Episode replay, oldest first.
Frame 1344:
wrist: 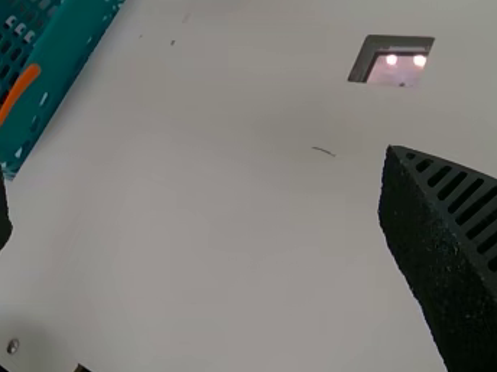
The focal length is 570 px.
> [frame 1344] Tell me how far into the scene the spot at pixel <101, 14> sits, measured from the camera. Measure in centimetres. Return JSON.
{"estimate_cm": 70.7}
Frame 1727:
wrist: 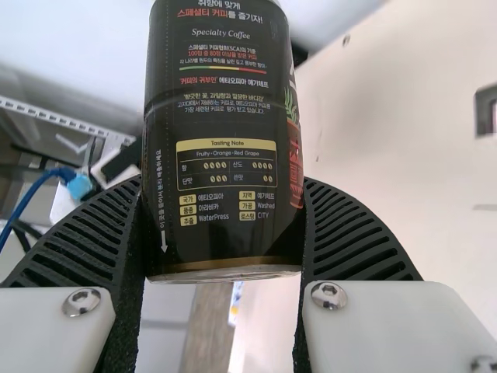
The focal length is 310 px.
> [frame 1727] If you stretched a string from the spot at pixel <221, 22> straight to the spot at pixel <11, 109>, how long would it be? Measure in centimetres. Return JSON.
{"estimate_cm": 115.6}
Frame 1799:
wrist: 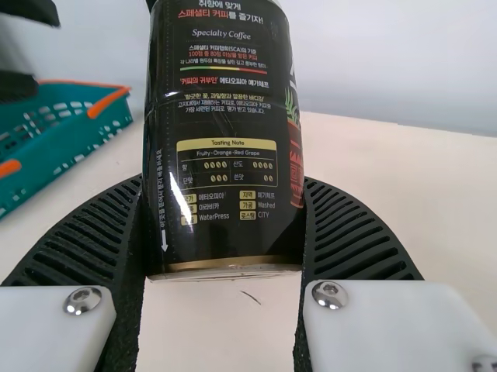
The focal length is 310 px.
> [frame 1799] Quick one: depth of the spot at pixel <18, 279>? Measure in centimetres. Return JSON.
{"estimate_cm": 7.2}
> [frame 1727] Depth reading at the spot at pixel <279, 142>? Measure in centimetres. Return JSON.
{"estimate_cm": 10.1}
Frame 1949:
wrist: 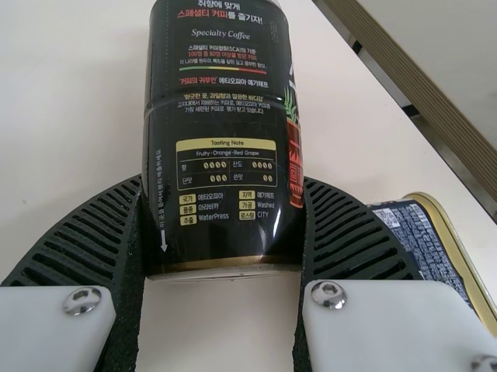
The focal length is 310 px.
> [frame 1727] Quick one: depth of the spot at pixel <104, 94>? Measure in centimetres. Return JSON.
{"estimate_cm": 99.9}
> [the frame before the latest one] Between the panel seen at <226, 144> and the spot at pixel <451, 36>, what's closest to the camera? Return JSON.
{"estimate": "panel seen at <226, 144>"}
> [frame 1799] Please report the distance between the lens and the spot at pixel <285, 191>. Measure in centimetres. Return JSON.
{"estimate_cm": 9.9}
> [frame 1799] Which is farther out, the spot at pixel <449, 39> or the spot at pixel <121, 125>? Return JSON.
{"estimate": "spot at pixel <121, 125>"}
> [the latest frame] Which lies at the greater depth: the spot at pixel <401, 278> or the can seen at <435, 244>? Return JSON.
{"estimate": "can seen at <435, 244>"}
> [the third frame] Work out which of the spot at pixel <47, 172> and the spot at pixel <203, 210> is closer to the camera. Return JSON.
{"estimate": "spot at pixel <203, 210>"}
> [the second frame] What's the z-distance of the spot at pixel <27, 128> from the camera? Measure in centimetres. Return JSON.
{"estimate_cm": 110.8}
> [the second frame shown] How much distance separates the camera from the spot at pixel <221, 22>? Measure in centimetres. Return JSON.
{"estimate_cm": 10.3}
